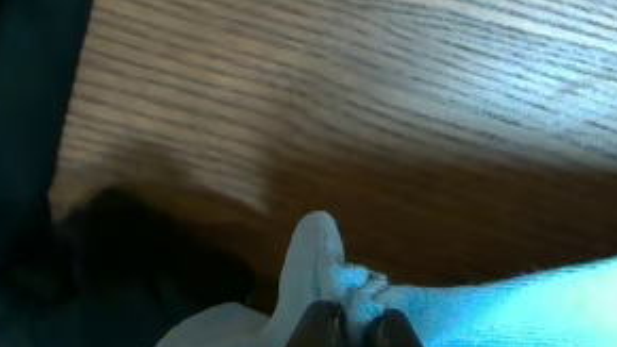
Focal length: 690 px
Find out if the spot at pixel x=47, y=339 is farther than 10 centimeters from the camera
Yes or no? -> Yes.
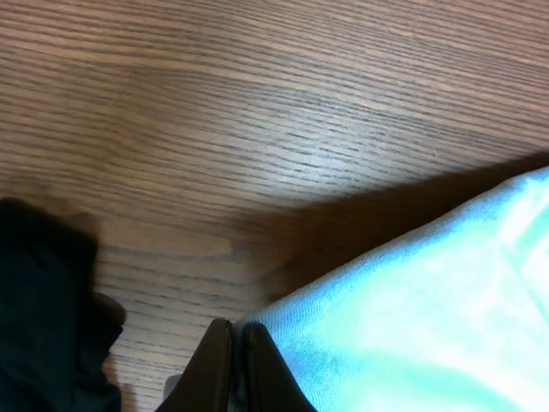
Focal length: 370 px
Find out if the spot at pixel x=434, y=150 is farther than 50 centimeters from the camera
Yes or no? -> No.
